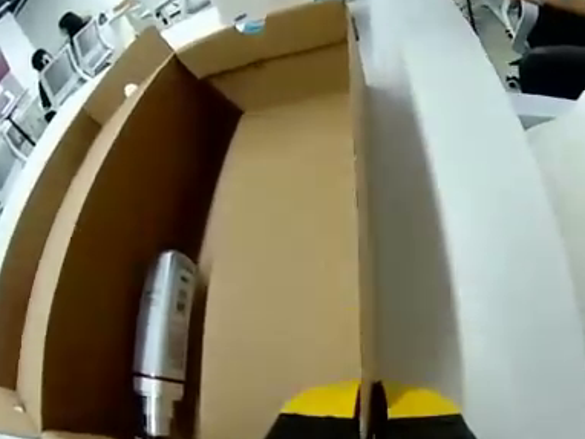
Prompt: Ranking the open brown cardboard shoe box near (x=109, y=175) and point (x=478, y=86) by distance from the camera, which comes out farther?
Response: point (x=478, y=86)

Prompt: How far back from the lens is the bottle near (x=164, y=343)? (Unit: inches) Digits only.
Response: 7.3

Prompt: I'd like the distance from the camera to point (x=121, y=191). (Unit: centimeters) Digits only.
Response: 20.4

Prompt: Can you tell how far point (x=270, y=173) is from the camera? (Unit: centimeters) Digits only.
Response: 25.7

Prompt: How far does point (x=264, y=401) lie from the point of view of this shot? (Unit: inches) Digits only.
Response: 6.5

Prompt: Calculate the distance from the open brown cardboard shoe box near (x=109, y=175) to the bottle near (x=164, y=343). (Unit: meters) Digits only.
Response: 0.115

